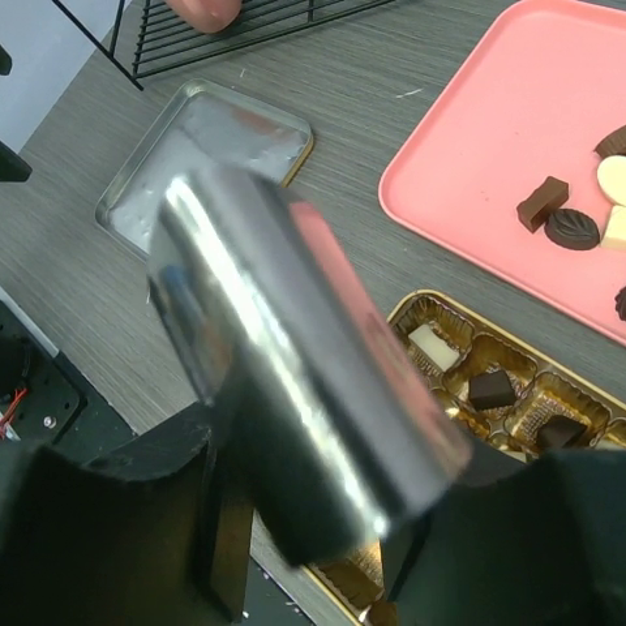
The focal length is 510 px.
1. Which half of the picture (right or left) would you mask so that the pink tray located at (562,71) disappears?
Options: right | left
right
2. If an object sitting exactly at the photo's centre swapped places with the pink tray located at (562,71), which way would the pink tray located at (562,71) move, left or right?
Options: left | right
left
